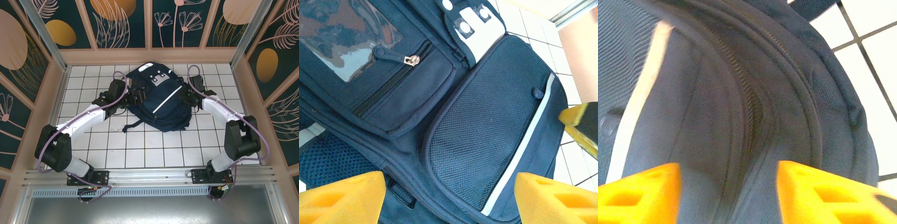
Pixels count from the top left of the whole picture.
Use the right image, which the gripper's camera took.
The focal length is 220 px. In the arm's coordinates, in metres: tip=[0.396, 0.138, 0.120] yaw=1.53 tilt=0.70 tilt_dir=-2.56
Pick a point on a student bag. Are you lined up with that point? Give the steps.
Student bag: at (713, 84)
Spot straight below the gripper: (756, 157)
Offset right in the image ≈ -0.017 m
Offset up in the image ≈ 0.040 m
Image right, in the arm's axes = (cos(yaw), sin(yaw)) = (cos(1.53), sin(1.53)) = (0.041, 0.999)
Image up, in the arm's axes = (-sin(yaw), cos(yaw)) = (-0.999, 0.041)
Move = offset right · image right + offset up · image up = -0.017 · (0.041, 0.999) + 0.040 · (-0.999, 0.041) = (-0.041, -0.015) m
Goal = tip + move = (0.396, 0.138) + (-0.041, -0.015) = (0.355, 0.123) m
Distance to move = √((-0.041)² + (-0.015)²) = 0.044 m
Lined up (within 0.02 m)? 0.044 ≥ 0.02, so no
